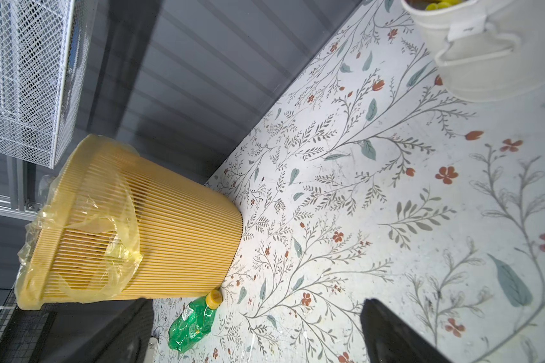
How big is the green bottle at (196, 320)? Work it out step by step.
Physical size ≈ 15.8 cm
Opposite edges: (172, 349), (220, 293)
Size in the image = √((220 − 172)² + (349 − 293)²) = 74 px
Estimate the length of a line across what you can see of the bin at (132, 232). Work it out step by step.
Physical size ≈ 30.0 cm
Opposite edges: (41, 209), (204, 295)
Size in the image = √((204 − 41)² + (295 − 209)²) = 184 px
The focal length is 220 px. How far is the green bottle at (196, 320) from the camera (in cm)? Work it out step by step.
Distance = focal length × physical size ÷ size in the image = 220 × 15.8 ÷ 74 = 47.0 cm
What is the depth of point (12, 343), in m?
0.577
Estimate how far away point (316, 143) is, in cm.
36.0
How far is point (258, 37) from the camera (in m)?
0.426
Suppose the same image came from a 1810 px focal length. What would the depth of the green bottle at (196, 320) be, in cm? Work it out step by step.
Distance = focal length × physical size ÷ size in the image = 1810 × 15.8 ÷ 74 = 386.5 cm
